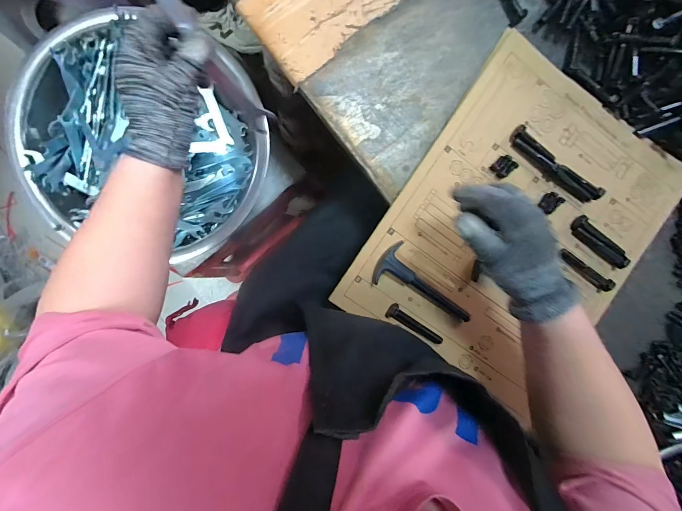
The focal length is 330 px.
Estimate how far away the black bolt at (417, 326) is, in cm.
38.4
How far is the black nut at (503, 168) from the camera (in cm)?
38.5
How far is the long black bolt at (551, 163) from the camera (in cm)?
38.9
